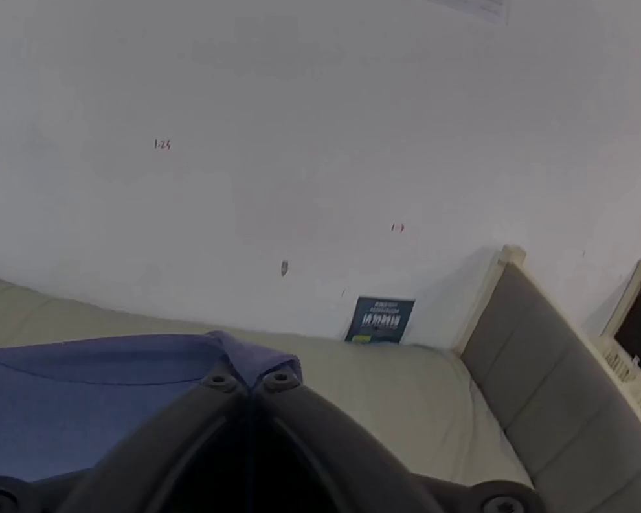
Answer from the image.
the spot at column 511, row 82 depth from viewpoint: 79.2 cm.
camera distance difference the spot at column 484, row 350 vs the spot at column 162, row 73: 26.3 cm.
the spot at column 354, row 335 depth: 110.5 cm.
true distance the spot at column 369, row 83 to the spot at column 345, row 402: 72.9 cm.
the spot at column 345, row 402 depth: 83.4 cm.
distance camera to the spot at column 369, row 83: 76.1 cm.
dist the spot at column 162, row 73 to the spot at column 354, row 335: 88.6 cm.
